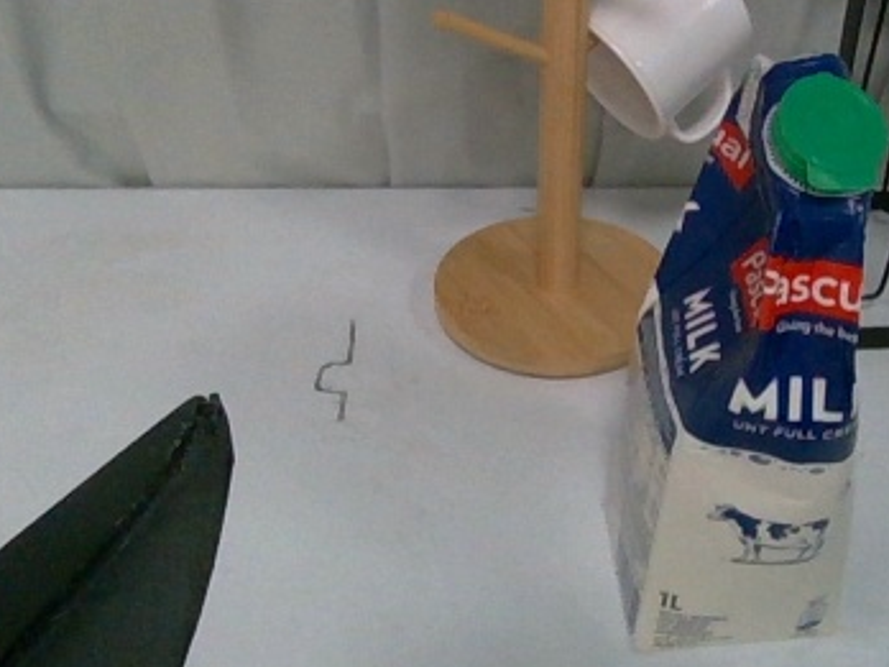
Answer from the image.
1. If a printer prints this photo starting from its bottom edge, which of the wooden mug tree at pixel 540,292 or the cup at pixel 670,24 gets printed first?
the wooden mug tree
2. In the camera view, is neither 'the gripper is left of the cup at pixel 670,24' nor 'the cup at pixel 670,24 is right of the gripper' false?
yes
